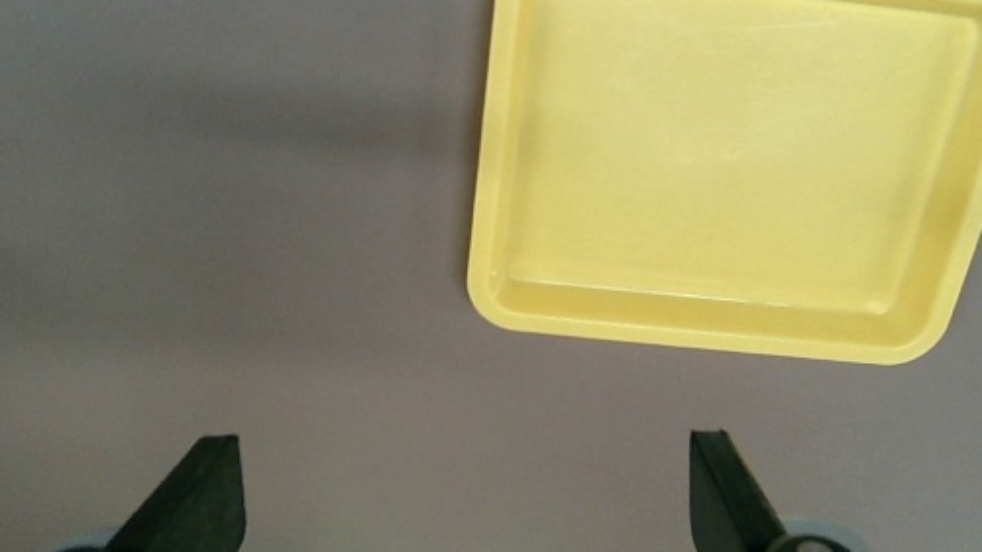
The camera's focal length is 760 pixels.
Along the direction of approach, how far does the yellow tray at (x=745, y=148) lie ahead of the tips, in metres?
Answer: 0.344 m
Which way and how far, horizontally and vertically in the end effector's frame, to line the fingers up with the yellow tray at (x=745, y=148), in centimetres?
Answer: Right 16.5 cm, up 3.4 cm
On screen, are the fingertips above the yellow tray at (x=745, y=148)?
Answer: No
